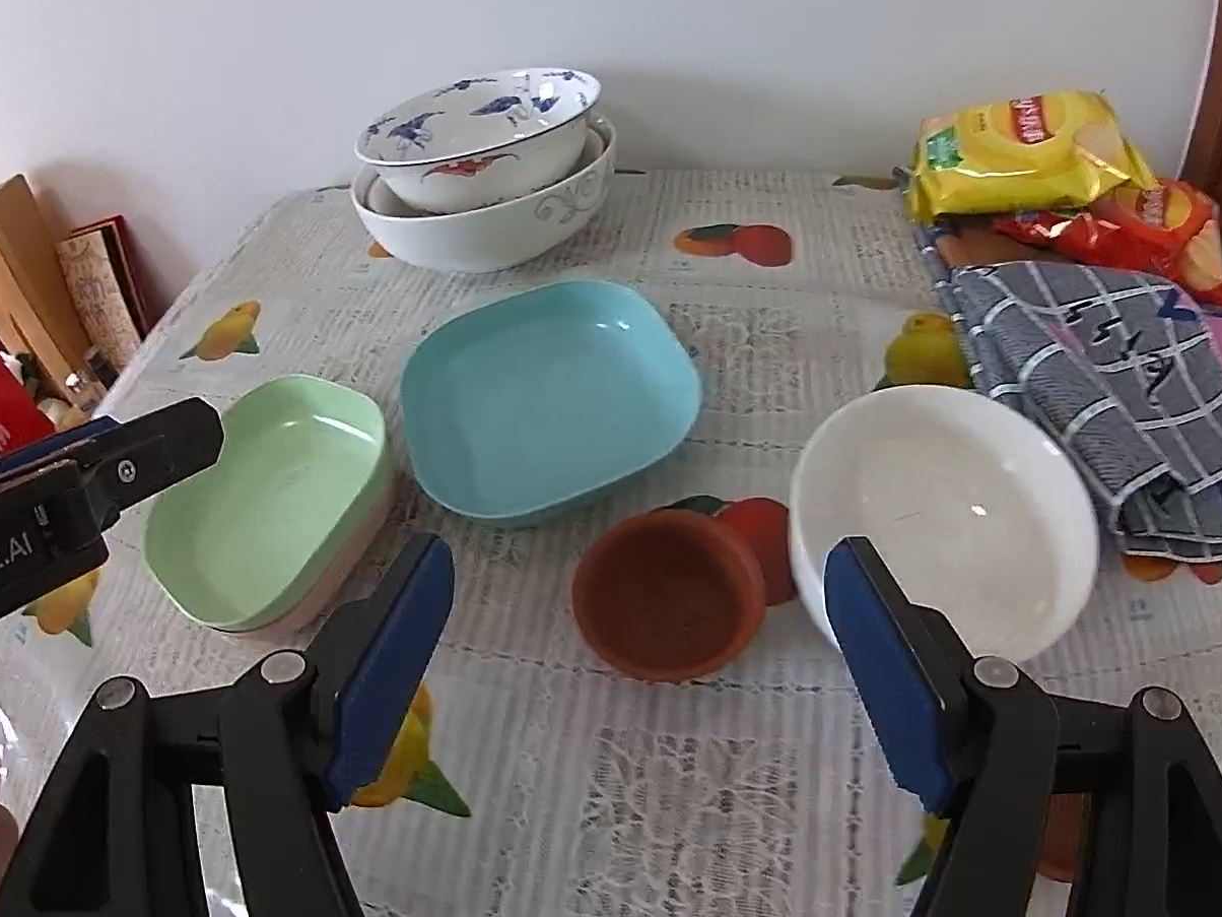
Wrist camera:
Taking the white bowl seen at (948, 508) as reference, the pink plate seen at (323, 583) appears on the left side in the photo.
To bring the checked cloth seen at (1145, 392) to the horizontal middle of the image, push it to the left.
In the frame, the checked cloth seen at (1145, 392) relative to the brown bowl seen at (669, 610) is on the right.
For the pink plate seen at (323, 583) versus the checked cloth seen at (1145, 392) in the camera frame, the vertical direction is down.
